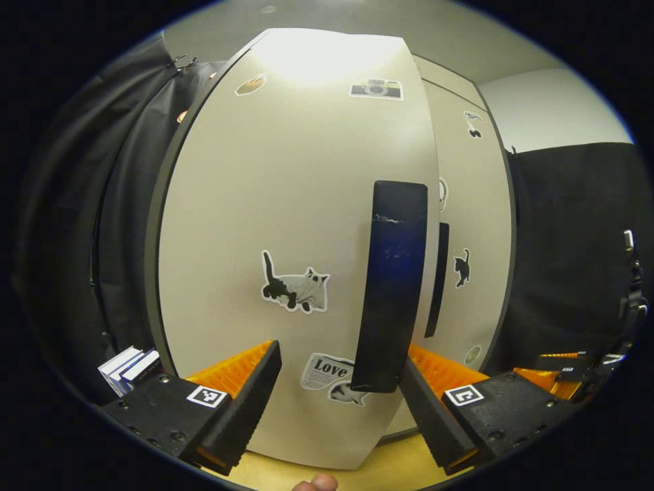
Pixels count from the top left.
Ranking point x=373, y=129 and point x=382, y=279 by distance from the camera, which comes out farther? Reply in plain English.
Answer:
Checking point x=373, y=129 against point x=382, y=279, the farther from the camera turns out to be point x=373, y=129.
Next: point x=185, y=356 or point x=401, y=208, which is closer to the camera? Reply in plain English.
Answer:
In the comparison between point x=185, y=356 and point x=401, y=208, the closer to the camera is point x=401, y=208.
Okay, point x=460, y=241 versus point x=351, y=402: which one's closer to the camera? Reply in plain English.
Answer:
Between point x=460, y=241 and point x=351, y=402, the one closer to the camera is point x=351, y=402.
Distance from point x=460, y=241 to point x=351, y=402? Reply in plain English.
Answer:
The actual distance between point x=351, y=402 and point x=460, y=241 is close to 257 millimetres.
Could you estimate how far point x=321, y=145 is from the camera? Reply in plain English.
Answer:
From the viewpoint of this photo, point x=321, y=145 is 147 millimetres away.
